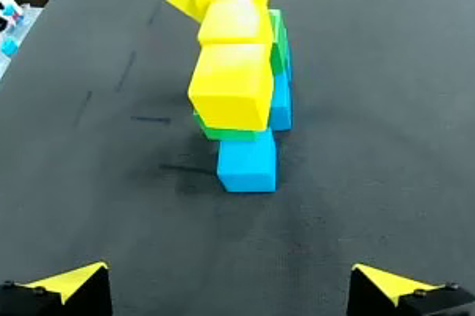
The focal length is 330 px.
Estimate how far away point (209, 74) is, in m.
0.145
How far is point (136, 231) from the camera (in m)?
0.215
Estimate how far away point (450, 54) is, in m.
0.218
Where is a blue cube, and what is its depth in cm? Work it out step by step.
Pixel: (246, 169)
Edge pixels: (219, 161), (276, 161)
Span in pixels = 276 - 219 = 57 px
True span ≈ 3.2 cm
Depth = focal length × true span / span in pixels = 330 × 3.2 / 57 = 18.5 cm
